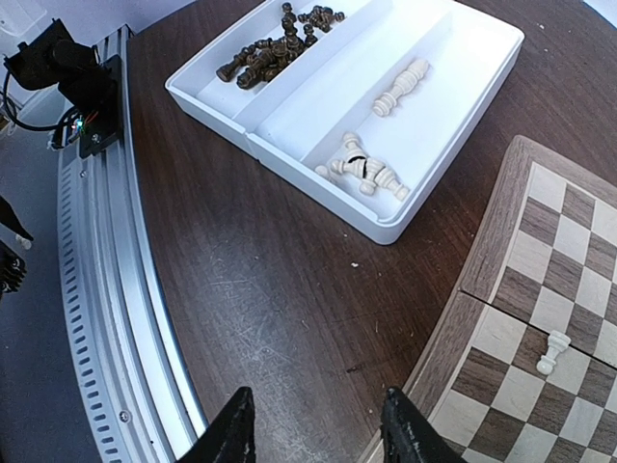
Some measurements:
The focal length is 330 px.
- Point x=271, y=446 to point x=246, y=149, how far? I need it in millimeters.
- 243mm
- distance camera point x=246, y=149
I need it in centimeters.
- 28.1cm
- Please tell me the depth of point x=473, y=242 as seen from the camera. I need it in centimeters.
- 22.1cm
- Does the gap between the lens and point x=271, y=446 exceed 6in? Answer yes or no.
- Yes
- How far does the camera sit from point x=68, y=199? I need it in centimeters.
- 31.9cm
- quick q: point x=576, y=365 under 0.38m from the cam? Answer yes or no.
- Yes
